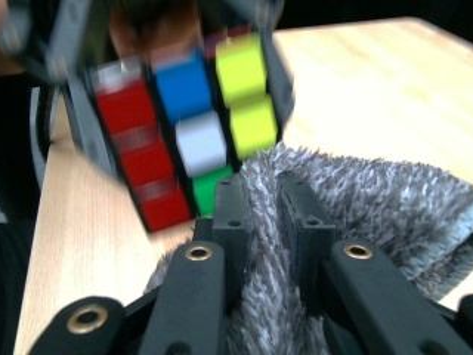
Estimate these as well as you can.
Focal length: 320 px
Relative to the camera, the cube sits at a depth of eleven centimetres.
Relative to the camera, the cloth sits at a depth of eight centimetres.
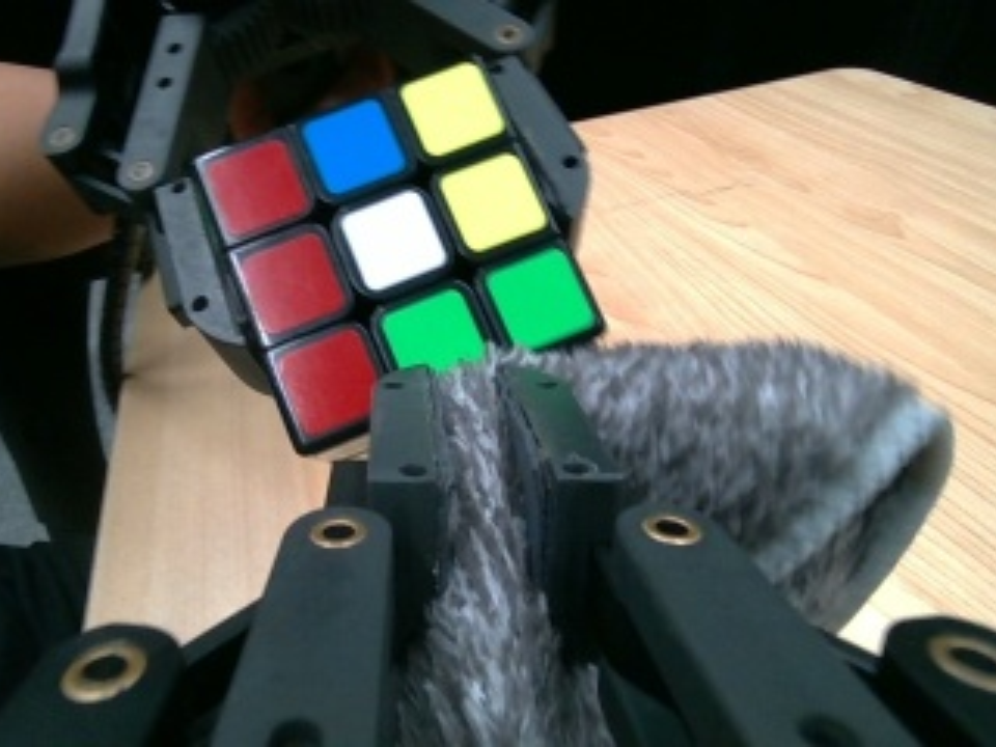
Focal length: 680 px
Relative to the camera, the cube sits at a depth of twelve centimetres.
Relative to the camera, the cloth sits at a depth of eight centimetres.
